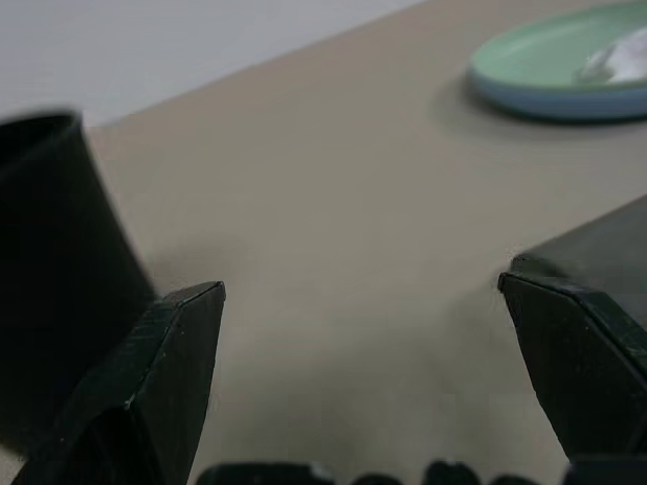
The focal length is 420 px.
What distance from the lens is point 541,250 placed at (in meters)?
0.157

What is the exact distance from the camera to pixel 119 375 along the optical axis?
0.196 ft

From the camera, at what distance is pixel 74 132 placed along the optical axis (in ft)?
0.374

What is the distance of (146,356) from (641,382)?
0.075 meters

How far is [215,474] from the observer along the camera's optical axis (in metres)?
0.050

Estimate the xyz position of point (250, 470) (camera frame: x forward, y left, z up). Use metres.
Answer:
(0.049, 0.009, -0.028)

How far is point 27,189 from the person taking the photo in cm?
10.0

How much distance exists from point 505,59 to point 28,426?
15.68 inches

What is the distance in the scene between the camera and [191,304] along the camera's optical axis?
80 millimetres

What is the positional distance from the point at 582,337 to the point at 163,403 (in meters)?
0.071

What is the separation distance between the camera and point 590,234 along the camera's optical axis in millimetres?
159

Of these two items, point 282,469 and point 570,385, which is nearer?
point 282,469

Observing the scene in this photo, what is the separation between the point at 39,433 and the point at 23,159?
0.083 m

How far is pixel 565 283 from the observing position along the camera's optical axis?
0.269 feet

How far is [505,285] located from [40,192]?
121mm

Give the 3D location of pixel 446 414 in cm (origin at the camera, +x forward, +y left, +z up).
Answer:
(13.2, -3.9, -5.5)

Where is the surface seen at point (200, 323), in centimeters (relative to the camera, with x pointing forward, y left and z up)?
(8.4, 2.5, -1.7)

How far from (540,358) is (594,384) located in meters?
0.017

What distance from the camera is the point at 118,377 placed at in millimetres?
60
